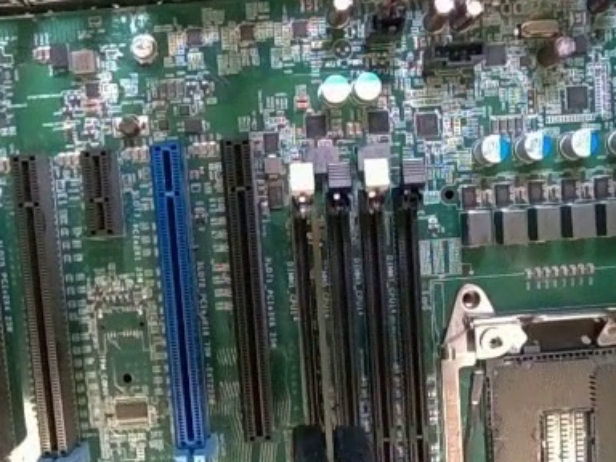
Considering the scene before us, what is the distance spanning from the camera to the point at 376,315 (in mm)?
193

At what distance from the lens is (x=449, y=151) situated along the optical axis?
196 mm

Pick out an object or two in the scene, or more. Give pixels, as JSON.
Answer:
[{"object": "ram", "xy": [329, 425]}]

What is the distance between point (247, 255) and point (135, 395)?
0.186ft

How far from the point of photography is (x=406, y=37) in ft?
0.64

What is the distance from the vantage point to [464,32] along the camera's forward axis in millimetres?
196

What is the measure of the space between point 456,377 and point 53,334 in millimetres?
124

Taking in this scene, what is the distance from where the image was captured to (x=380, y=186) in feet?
0.59

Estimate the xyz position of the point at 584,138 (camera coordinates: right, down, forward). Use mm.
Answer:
(81, -27, 190)

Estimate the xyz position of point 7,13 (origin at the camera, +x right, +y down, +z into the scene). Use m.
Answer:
(-0.091, -0.066, 0.191)

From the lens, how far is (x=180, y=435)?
0.18 m

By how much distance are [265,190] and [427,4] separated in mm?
74

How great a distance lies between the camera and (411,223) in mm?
190

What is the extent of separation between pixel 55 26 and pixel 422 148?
0.384 ft

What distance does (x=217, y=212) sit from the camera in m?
0.19
